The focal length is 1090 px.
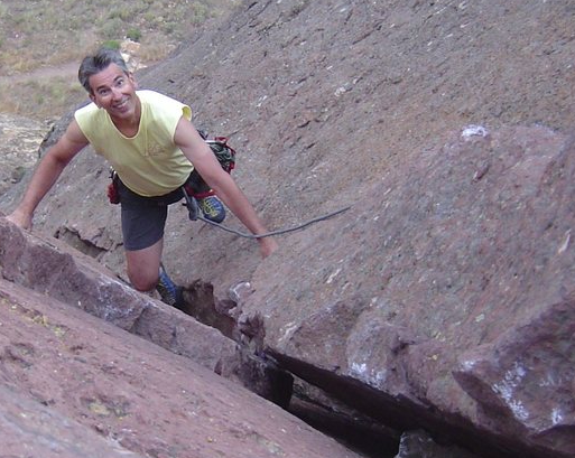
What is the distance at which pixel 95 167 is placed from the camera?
29.5 feet

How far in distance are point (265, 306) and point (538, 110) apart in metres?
1.69

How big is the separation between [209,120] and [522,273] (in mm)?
4910

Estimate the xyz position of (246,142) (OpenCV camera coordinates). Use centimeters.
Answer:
(-29, -60, 752)

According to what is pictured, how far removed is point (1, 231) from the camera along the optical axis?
4.59 meters

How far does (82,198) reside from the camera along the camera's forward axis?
864 cm

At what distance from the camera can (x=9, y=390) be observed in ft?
9.79

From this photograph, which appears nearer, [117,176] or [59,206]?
[117,176]

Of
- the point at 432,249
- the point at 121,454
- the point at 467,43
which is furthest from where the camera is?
the point at 467,43

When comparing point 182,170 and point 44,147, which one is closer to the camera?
point 182,170

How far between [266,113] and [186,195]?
139 cm

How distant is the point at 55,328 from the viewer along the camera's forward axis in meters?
3.78

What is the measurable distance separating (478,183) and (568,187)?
33.2 inches

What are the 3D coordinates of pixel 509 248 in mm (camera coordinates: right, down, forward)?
(766, 66, 3739)

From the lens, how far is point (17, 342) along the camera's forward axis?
11.2 ft

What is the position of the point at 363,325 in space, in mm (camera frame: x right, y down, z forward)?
(297, 375, 4242)

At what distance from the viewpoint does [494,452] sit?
13.0ft

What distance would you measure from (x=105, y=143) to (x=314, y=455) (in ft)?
9.32

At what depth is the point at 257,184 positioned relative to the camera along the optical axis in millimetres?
7016

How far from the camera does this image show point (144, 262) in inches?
264

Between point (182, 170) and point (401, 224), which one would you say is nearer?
point (401, 224)

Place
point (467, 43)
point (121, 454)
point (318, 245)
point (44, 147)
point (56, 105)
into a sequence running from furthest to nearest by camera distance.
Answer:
point (56, 105)
point (44, 147)
point (467, 43)
point (318, 245)
point (121, 454)

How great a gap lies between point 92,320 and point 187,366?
43 cm
